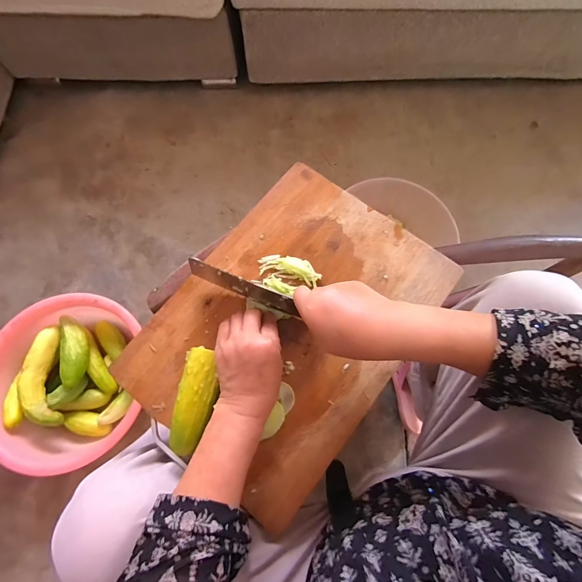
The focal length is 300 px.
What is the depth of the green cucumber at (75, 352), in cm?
70.5
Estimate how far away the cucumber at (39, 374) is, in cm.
67.2
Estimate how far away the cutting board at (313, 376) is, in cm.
40.2
